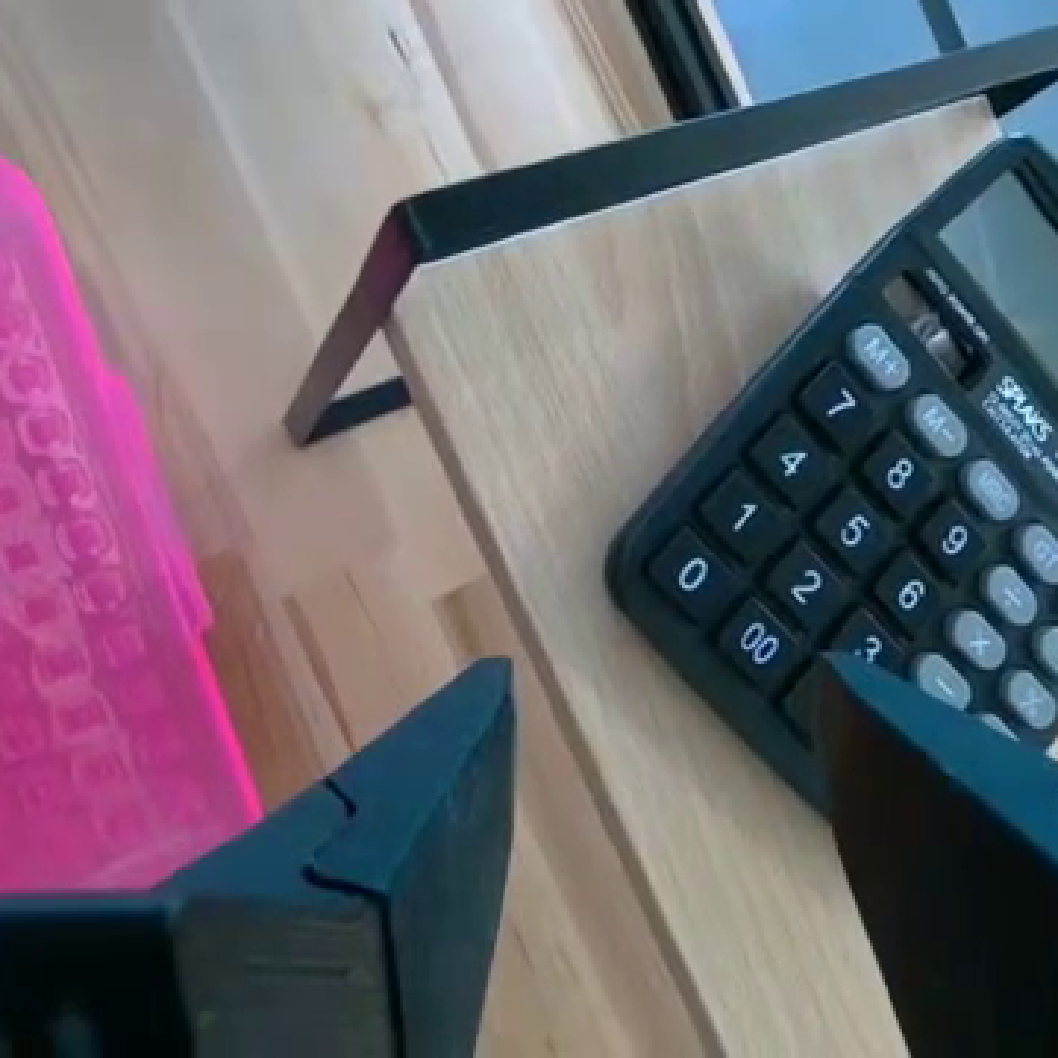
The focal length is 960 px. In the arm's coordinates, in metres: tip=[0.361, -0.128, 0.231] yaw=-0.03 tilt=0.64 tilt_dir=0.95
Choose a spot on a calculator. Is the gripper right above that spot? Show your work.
Calculator: at (924, 530)
Spot straight below the gripper: (352, 688)
Gap right in the picture ≈ 0.101 m
Gap up in the picture ≈ 0.037 m
Picture right, in the arm's axes = (cos(yaw), sin(yaw)) = (cos(-0.03), sin(-0.03)) = (1.000, -0.030)
Picture up, in the arm's axes = (-sin(yaw), cos(yaw)) = (0.030, 1.000)
Move = gap right × picture right + gap up × picture up = 0.101 × (1.000, -0.030) + 0.037 × (0.030, 1.000) = (0.102, 0.034) m
Target = tip + move = (0.361, -0.128) + (0.102, 0.034) = (0.463, -0.094) m
Length of the move = √(0.102² + 0.034²) = 0.108 m
Lined up (within 0.02 m)? 0.108 ≥ 0.02, so no
